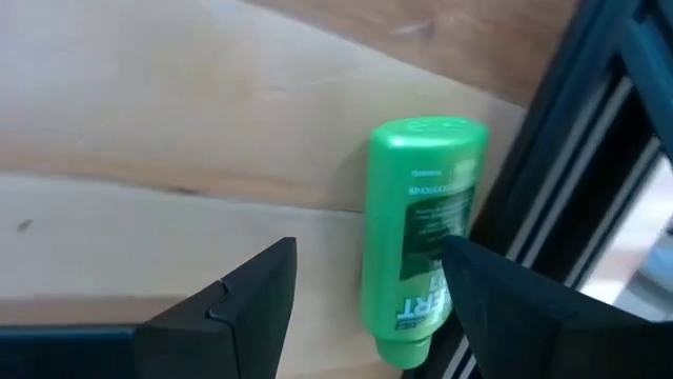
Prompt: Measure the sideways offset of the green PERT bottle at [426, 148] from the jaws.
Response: 13 mm to the right

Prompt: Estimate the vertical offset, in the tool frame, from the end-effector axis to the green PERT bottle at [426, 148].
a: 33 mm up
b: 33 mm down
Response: a

